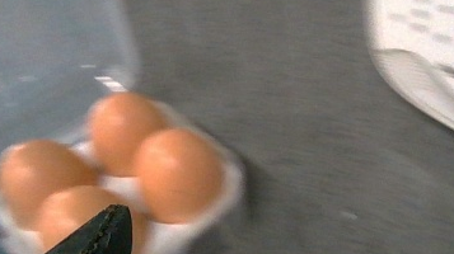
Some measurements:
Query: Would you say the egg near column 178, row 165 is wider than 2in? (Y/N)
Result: N
